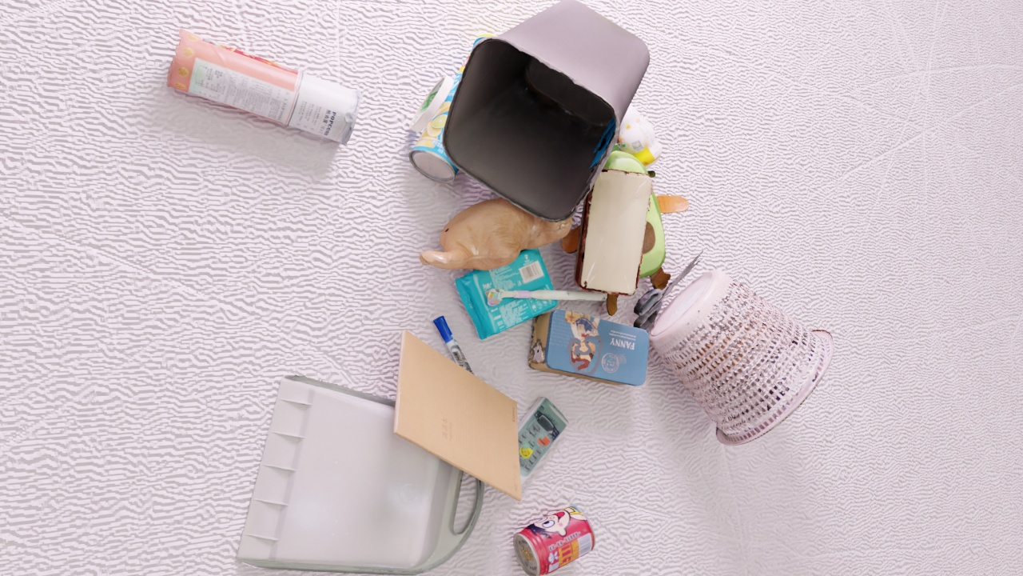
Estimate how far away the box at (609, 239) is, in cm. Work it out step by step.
Opposite edges: (621, 171), (604, 292)
Actual size across the line of sight ≈ 16.8 cm
Size in the image = √((621 - 604)² + (292 - 171)²) = 122 px
Focal length ≈ 730 px
Depth = focal length · actual size / size in the image = 730 · 16.8 / 122 = 100.5 cm
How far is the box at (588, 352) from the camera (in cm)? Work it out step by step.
Opposite edges: (531, 336), (648, 357)
Actual size across the line of sight ≈ 17.0 cm
Size in the image = √((648 - 531)² + (357 - 336)²) = 119 px
Depth = focal length · actual size / size in the image = 730 · 17.0 / 119 = 104.3 cm
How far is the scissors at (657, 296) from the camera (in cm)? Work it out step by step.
Opposite edges: (701, 253), (646, 329)
Actual size across the line of sight ≈ 14.7 cm
Size in the image = √((701 - 646)² + (329 - 253)²) = 94 px
Depth = focal length · actual size / size in the image = 730 · 14.7 / 94 = 114.2 cm
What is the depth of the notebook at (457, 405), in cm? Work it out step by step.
Opposite edges: (405, 332), (519, 498)
Actual size across the line of sight ≈ 24.9 cm
Size in the image = √((519 - 405)² + (498 - 332)²) = 201 px
Depth = focal length · actual size / size in the image = 730 · 24.9 / 201 = 90.4 cm
